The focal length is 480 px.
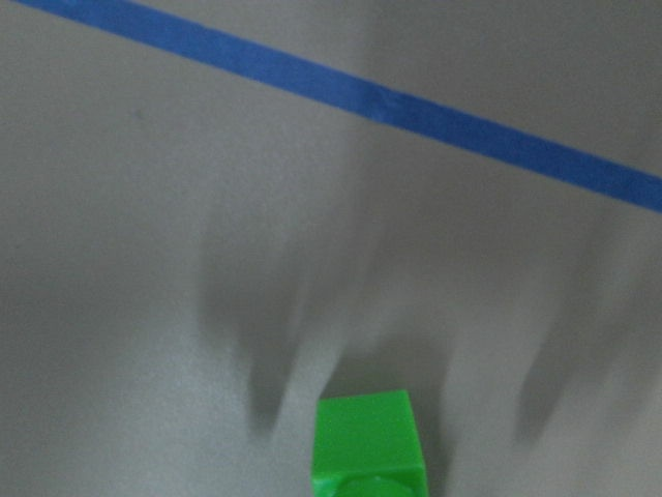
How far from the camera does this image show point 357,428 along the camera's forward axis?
0.480 ft

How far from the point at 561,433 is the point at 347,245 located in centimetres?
10.3

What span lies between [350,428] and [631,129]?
0.410 ft

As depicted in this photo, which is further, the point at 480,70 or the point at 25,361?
the point at 25,361

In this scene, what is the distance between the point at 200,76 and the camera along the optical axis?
0.143 meters

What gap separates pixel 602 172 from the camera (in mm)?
148

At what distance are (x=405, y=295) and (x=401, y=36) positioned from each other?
0.262ft

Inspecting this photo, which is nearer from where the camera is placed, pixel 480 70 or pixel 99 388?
pixel 480 70

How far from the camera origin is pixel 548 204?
0.495 ft

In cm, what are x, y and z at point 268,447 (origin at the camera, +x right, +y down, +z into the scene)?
(-2.3, 7.3, 17.4)

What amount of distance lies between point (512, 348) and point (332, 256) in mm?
69

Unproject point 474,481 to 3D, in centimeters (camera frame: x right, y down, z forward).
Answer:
(5.2, 8.6, 17.6)

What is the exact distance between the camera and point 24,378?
0.554ft

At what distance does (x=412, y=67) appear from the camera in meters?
0.142

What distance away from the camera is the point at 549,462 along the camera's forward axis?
174mm

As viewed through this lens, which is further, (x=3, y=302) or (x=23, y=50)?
(x=3, y=302)

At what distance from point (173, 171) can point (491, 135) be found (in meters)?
0.099

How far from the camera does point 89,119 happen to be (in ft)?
0.482

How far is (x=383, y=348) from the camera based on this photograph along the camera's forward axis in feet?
0.537

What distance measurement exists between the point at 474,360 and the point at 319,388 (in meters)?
0.055

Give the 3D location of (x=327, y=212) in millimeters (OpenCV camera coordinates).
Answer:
(-2, -11, 153)
